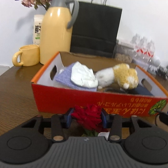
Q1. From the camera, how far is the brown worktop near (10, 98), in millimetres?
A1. 197

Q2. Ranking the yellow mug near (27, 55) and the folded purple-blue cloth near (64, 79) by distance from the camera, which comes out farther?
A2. yellow mug

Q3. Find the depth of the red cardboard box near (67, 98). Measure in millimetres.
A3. 160

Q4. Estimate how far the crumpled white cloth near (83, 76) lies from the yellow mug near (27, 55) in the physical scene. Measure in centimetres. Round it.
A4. 28

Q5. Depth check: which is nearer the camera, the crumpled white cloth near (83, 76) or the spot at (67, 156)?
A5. spot at (67, 156)

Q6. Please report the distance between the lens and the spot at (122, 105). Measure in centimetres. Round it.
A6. 17

